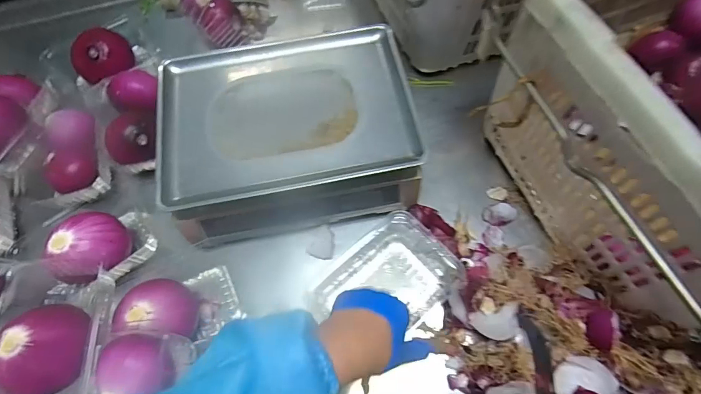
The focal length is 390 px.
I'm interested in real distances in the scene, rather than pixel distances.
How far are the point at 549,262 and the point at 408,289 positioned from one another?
183 mm

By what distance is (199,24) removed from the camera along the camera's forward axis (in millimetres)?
646

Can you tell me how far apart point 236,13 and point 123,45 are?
7.66 inches

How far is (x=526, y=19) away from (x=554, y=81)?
7.3 centimetres

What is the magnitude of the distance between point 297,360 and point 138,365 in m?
0.195

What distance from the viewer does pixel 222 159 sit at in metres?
0.512

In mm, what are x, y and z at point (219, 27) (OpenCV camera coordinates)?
(-220, -285, 657)

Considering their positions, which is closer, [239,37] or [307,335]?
[307,335]

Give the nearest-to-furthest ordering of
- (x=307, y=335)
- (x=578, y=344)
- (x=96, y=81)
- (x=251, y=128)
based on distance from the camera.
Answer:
(x=307, y=335)
(x=578, y=344)
(x=251, y=128)
(x=96, y=81)

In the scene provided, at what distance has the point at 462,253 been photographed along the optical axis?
549mm

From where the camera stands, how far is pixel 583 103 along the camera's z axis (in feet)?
1.283

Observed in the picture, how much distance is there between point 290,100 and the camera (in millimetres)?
544

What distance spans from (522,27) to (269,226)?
397 mm

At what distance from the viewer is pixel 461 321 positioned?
1.629ft

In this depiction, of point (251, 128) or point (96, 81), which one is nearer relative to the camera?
point (251, 128)

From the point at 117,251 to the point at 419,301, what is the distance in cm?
41.8

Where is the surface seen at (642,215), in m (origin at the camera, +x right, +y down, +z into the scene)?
(0.276, 0.017, 0.369)

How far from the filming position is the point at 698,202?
11.13 inches

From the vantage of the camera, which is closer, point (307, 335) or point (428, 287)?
point (307, 335)

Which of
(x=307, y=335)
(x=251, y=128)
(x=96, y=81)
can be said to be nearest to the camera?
(x=307, y=335)

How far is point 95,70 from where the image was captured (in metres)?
0.636

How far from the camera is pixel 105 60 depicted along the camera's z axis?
632mm

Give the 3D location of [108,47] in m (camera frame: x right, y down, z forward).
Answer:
(-0.391, -0.241, 0.629)
